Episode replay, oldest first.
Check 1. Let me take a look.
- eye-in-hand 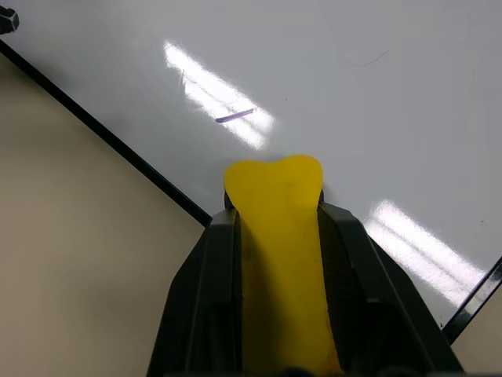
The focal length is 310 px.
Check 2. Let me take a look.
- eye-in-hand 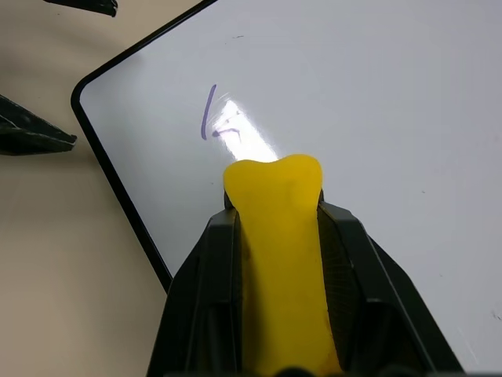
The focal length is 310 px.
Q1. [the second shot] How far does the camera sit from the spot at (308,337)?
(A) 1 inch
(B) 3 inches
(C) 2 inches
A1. (B)

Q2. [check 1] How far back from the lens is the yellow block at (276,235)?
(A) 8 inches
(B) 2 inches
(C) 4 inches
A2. (C)

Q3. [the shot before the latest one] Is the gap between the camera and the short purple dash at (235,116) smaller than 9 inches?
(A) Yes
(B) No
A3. (A)

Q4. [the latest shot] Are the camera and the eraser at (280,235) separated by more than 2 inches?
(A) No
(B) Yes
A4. (B)

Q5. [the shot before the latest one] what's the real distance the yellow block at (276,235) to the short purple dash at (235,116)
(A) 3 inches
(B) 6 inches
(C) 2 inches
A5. (C)

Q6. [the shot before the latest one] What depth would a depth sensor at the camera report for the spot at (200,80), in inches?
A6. 5 inches

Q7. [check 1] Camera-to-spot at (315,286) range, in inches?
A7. 3 inches

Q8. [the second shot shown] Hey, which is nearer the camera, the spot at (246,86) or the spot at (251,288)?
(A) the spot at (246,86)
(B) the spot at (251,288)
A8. (B)

